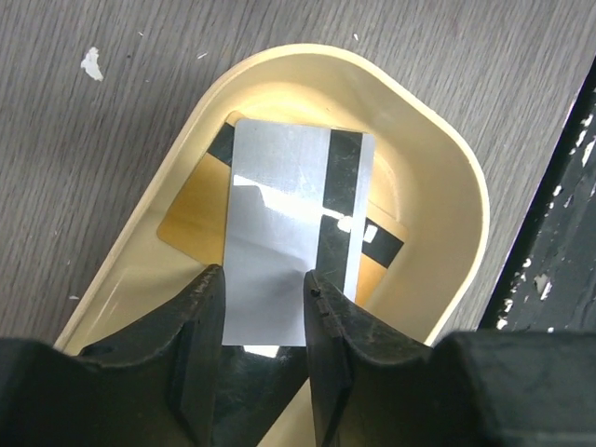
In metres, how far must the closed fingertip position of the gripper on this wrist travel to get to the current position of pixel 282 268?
0.010

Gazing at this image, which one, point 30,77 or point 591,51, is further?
point 591,51

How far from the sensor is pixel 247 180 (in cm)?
14.6

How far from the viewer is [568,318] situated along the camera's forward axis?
0.208 m

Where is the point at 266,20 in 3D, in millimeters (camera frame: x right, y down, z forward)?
(-11, -73, 145)

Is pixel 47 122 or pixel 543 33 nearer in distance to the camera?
pixel 47 122

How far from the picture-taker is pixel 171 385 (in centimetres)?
6.6

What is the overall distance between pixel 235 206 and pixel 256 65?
55 millimetres

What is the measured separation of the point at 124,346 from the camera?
2.83 inches

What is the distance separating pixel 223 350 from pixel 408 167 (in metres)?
0.100

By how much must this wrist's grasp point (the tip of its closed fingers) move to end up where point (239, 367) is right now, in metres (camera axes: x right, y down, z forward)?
(-0.010, 0.038, 0.009)

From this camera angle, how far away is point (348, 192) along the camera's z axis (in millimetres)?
156

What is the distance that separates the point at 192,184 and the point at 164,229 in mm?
19

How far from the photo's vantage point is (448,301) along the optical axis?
0.444ft

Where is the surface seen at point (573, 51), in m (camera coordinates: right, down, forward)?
(0.120, -0.075, 0.185)

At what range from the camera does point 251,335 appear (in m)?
0.157

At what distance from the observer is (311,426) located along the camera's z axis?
0.158 m

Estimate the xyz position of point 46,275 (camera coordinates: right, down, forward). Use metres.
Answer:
(-0.090, 0.019, 0.137)

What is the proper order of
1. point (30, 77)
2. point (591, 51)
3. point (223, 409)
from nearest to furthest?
1. point (30, 77)
2. point (223, 409)
3. point (591, 51)

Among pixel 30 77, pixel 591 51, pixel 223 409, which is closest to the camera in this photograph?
pixel 30 77

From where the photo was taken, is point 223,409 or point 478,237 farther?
point 223,409

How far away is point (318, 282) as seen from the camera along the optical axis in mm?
124

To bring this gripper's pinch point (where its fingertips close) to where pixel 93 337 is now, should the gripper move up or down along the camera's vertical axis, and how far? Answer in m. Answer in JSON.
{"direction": "down", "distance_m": 0.023}

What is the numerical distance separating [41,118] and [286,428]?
0.488ft

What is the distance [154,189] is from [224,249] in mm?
51

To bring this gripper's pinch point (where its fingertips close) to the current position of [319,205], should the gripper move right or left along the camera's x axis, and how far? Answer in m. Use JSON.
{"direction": "right", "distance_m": 0.021}

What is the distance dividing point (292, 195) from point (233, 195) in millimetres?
22
